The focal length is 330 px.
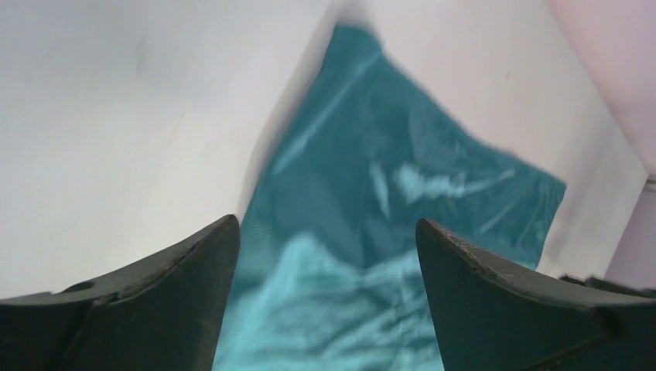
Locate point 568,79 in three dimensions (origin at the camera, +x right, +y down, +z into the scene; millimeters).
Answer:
(293, -132, 403)

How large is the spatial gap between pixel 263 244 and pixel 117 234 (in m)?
0.087

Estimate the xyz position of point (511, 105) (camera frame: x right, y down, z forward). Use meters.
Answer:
(0.194, -0.087, 0.351)

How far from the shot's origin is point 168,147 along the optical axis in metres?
0.183

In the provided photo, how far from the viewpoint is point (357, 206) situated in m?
0.266

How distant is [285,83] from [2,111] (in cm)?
13.6

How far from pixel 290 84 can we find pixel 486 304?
0.173 metres

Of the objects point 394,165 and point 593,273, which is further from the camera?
point 593,273

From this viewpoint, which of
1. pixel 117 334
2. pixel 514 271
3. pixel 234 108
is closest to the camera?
pixel 117 334

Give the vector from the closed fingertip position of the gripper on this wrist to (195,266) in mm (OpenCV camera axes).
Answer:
(-40, 7, -47)

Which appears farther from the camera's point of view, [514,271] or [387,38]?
[387,38]

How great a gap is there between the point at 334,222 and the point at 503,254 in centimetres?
27.8

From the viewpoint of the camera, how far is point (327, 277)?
0.885 feet

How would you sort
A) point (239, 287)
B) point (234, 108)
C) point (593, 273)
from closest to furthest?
point (234, 108) < point (239, 287) < point (593, 273)

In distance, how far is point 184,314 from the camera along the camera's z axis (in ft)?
0.310

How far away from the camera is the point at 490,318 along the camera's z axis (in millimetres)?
81

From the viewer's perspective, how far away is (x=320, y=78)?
22.1 centimetres

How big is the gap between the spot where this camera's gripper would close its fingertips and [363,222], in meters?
0.128

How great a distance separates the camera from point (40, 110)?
0.494 ft

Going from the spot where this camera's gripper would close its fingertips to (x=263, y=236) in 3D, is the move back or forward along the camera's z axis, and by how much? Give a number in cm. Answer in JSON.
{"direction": "forward", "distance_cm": 7.7}

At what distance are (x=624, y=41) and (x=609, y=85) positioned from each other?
102 millimetres

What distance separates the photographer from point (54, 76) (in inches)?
5.92

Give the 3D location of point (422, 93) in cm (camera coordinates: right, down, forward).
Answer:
(7.8, -7.8, 27.6)

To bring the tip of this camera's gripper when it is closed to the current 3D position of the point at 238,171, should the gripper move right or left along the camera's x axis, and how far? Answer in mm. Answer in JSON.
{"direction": "left", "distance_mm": 56}

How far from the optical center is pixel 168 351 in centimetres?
8.6

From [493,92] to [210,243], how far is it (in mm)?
316

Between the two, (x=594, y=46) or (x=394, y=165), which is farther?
(x=594, y=46)
